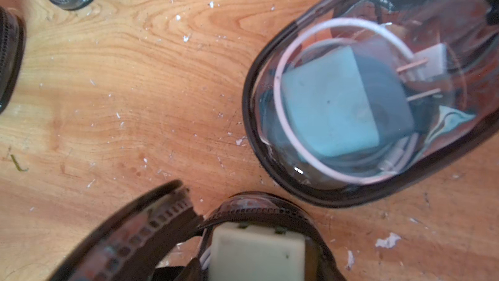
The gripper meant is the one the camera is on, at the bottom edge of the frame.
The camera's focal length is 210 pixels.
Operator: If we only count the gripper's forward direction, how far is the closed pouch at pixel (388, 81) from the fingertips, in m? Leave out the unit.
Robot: 0.020
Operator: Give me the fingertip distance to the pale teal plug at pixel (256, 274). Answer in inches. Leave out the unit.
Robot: 0.6
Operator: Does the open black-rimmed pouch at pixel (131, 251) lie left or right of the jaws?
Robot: left
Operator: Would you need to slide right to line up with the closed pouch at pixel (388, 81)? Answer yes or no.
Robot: yes
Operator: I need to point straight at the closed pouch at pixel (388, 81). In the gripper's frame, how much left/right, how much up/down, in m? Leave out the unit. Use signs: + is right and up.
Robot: (0.048, 0.074)
